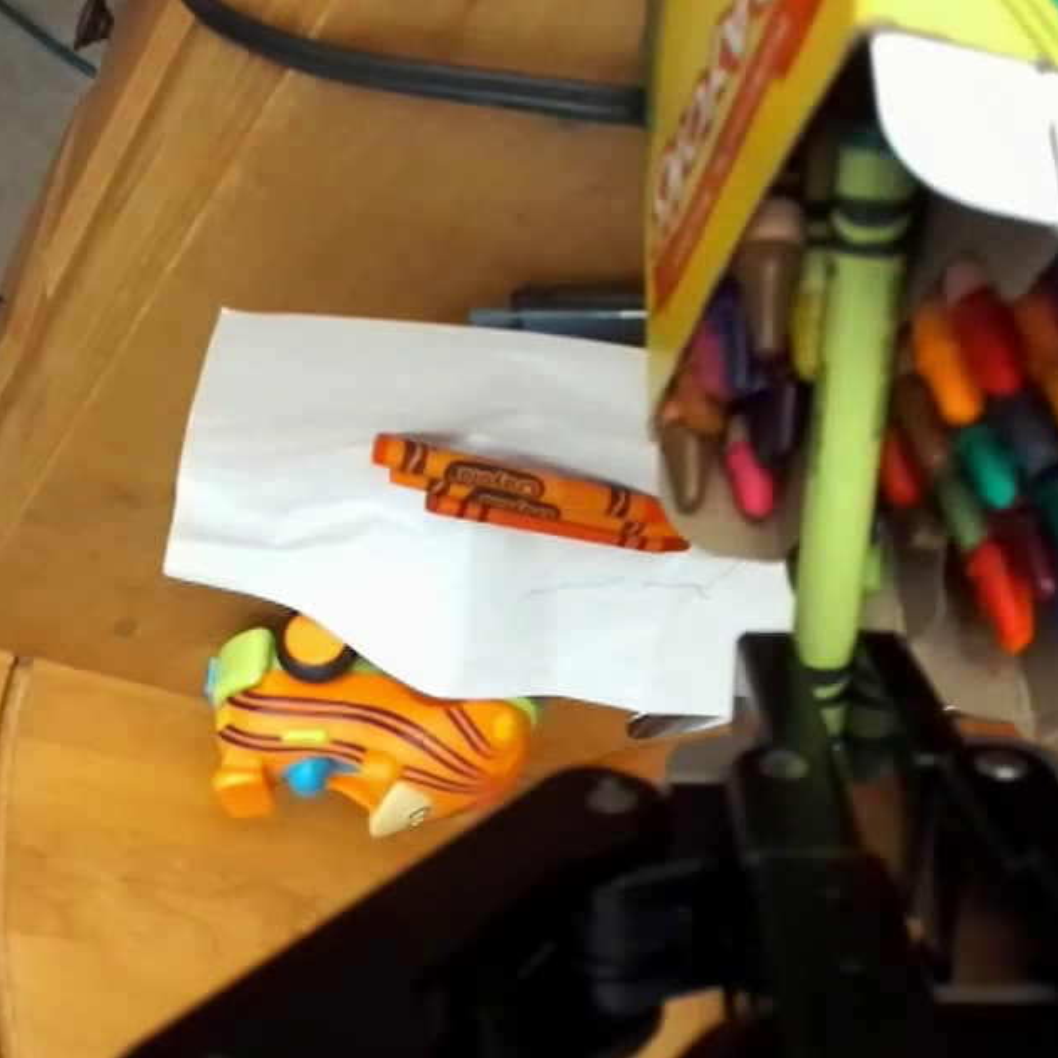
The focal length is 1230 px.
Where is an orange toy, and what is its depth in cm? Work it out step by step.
Location: (326, 729)
Opposite edges: (215, 709), (524, 751)
Size in the image = √((524 - 215)² + (751 - 709)²) = 312 px
Physical size ≈ 11.2 cm
Depth = focal length · physical size / size in the image = 1230 · 11.2 / 312 = 44.2 cm
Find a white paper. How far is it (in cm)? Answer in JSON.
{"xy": [491, 612], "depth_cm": 41.4}
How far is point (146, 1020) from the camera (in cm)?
48.7
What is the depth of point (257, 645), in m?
0.444
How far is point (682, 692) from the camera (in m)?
0.467
